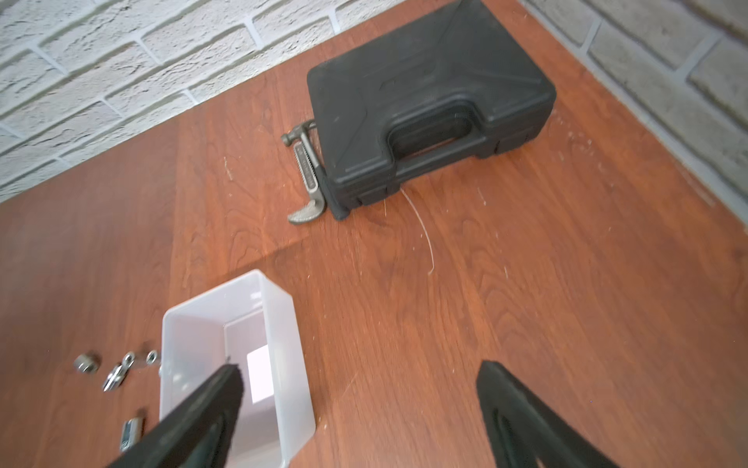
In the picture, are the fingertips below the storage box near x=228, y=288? yes
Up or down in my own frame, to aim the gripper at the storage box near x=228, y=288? down
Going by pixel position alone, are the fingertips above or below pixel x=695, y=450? above
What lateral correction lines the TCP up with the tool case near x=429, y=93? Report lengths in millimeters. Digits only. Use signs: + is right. +69
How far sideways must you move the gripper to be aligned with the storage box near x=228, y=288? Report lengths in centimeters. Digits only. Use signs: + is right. -12.8
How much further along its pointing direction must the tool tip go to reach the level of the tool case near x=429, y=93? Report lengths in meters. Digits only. 0.244
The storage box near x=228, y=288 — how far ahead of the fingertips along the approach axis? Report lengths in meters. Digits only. 0.136
